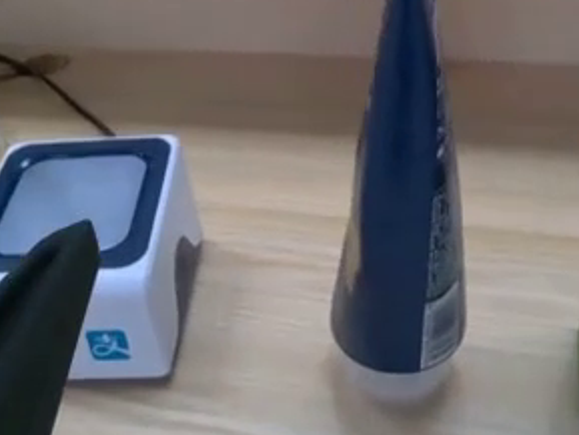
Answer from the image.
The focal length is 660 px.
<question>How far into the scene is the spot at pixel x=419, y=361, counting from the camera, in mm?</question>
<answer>253 mm</answer>
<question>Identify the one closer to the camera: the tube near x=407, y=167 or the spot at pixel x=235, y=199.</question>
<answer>The tube near x=407, y=167</answer>
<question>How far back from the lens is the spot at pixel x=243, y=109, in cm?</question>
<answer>51.1 cm</answer>
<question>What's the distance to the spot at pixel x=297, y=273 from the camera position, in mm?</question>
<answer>355 mm</answer>
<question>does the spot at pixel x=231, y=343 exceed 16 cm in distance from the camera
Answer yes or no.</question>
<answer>Yes</answer>
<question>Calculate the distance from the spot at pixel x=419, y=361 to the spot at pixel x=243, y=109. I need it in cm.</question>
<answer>30.6 cm</answer>
